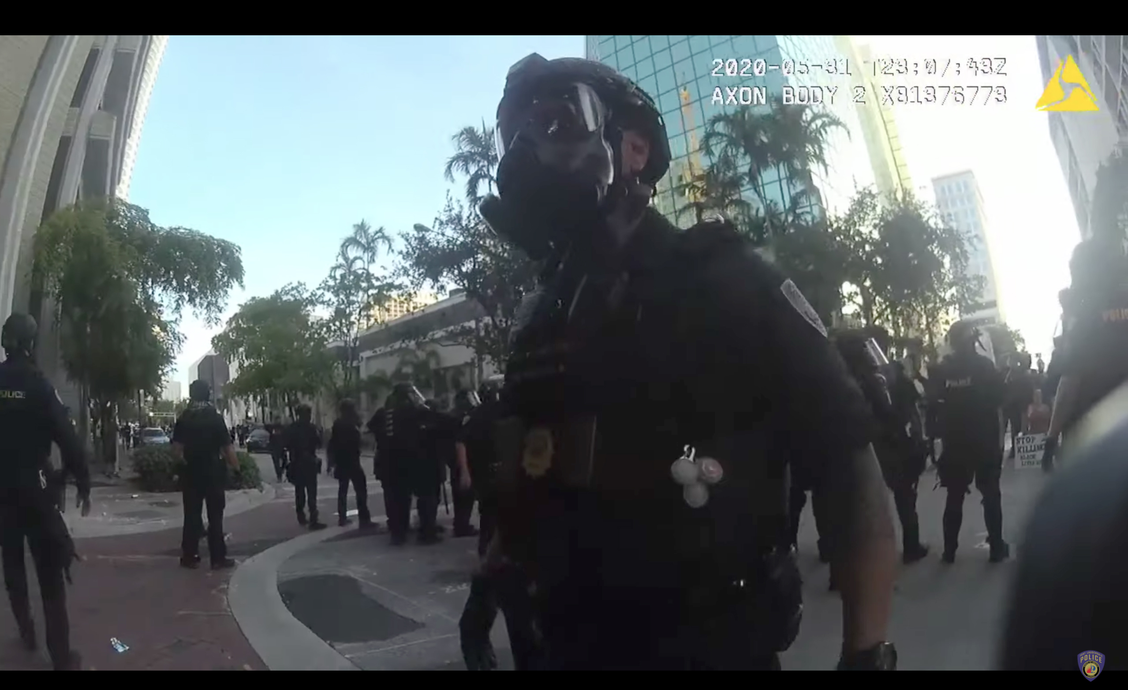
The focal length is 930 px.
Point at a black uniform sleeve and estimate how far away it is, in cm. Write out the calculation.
Position in the image: (783, 360)
Opposite edges: (718, 259), (846, 455)
Span in pixels = √((846 - 718)² + (455 - 259)²) = 234 px
Actual span ≈ 29.0 cm
Distance = focal length · actual span / span in pixels = 930 · 29.0 / 234 = 115.3 cm
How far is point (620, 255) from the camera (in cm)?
127.4
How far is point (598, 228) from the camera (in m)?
1.278
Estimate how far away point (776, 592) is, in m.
1.192
